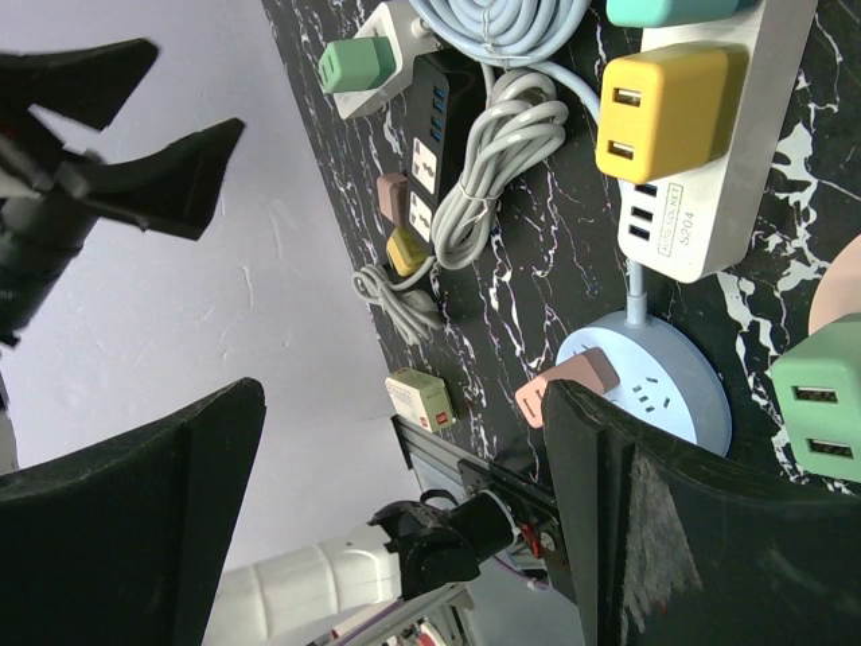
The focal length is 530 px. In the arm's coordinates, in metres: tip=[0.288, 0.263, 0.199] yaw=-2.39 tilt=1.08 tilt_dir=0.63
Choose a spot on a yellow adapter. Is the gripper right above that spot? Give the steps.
Yellow adapter: at (670, 97)
Spot straight below the gripper: (797, 223)
Error right in the picture ≈ -0.027 m
Error up in the picture ≈ 0.053 m
Picture right, in the arm's axes = (cos(yaw), sin(yaw)) = (cos(-2.39), sin(-2.39)) = (-0.731, -0.683)
Picture up, in the arm's axes = (-sin(yaw), cos(yaw)) = (0.683, -0.731)
Move = error right × picture right + error up × picture up = -0.027 × (-0.731, -0.683) + 0.053 × (0.683, -0.731) = (0.056, -0.020) m
Goal = tip + move = (0.288, 0.263) + (0.056, -0.020) = (0.344, 0.243) m
Length of the move = √(0.056² + (-0.020)²) = 0.059 m
Lined up (within 0.02 m)? 0.059 ≥ 0.02, so no
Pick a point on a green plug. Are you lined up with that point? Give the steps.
Green plug: at (359, 63)
Spot straight below the gripper: (797, 223)
Error right in the picture ≈ -0.291 m
Error up in the picture ≈ -0.014 m, after correcting for the viewing angle (in raw pixels, the point is above the landing spot)
Picture right, in the arm's axes = (cos(yaw), sin(yaw)) = (cos(-2.39), sin(-2.39)) = (-0.731, -0.683)
Picture up, in the arm's axes = (-sin(yaw), cos(yaw)) = (0.683, -0.731)
Move = error right × picture right + error up × picture up = -0.291 × (-0.731, -0.683) + (-0.014) × (0.683, -0.731) = (0.203, 0.209) m
Goal = tip + move = (0.288, 0.263) + (0.203, 0.209) = (0.491, 0.472) m
Length of the move = √(0.203² + 0.209²) = 0.291 m
Lined up (within 0.02 m)? 0.291 ≥ 0.02, so no
